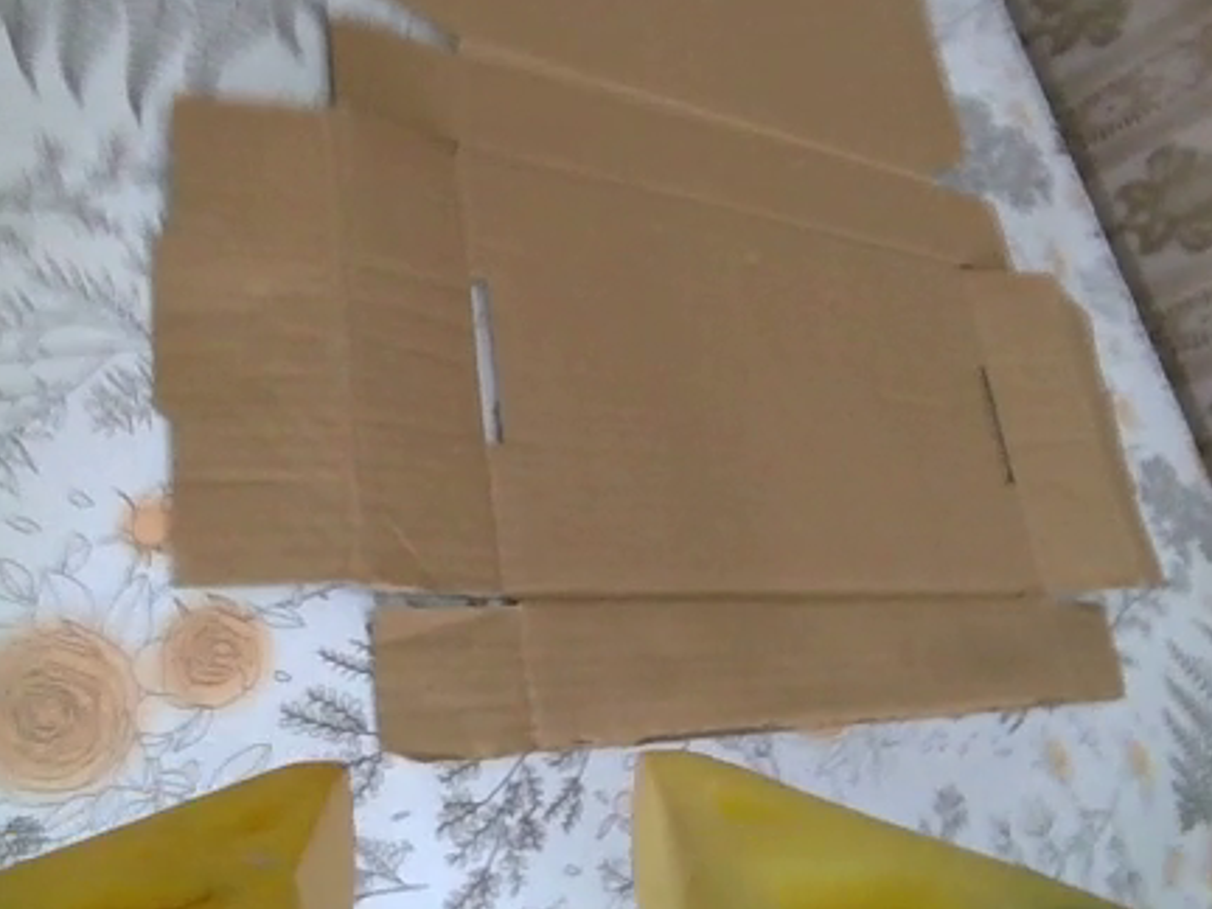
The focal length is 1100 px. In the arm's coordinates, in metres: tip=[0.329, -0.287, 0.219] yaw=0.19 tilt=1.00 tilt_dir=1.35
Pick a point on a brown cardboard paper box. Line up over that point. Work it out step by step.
Brown cardboard paper box: at (775, 458)
Going straight down, the gripper lands at: (33, 879)
Offset right in the picture ~ 0.249 m
Offset up in the picture ~ 0.152 m
Picture right, in the arm's axes = (cos(yaw), sin(yaw)) = (cos(0.19), sin(0.19)) = (0.982, 0.189)
Picture up, in the arm's axes = (-sin(yaw), cos(yaw)) = (-0.189, 0.982)
Move = offset right * picture right + offset up * picture up = 0.249 * (0.982, 0.189) + 0.152 * (-0.189, 0.982) = (0.216, 0.196) m
Target = tip + move = (0.329, -0.287) + (0.216, 0.196) = (0.545, -0.091) m
Distance to move = sqrt(0.216**2 + 0.196**2) = 0.292 m
Lined up before the move (within 0.02 m)? 0.292 >= 0.02, so no
